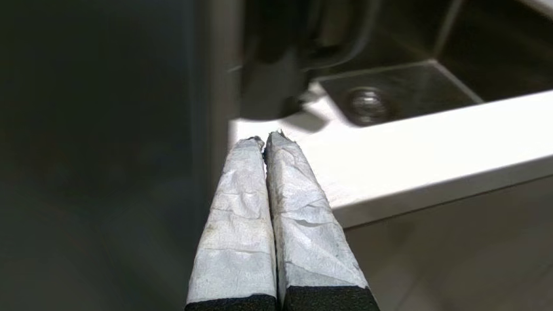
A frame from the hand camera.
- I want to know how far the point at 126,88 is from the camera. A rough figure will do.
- 16 centimeters
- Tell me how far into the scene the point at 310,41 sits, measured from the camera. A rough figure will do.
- 45 centimeters
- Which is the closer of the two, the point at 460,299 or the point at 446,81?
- The point at 460,299
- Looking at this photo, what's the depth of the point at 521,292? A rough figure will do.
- 100 centimeters
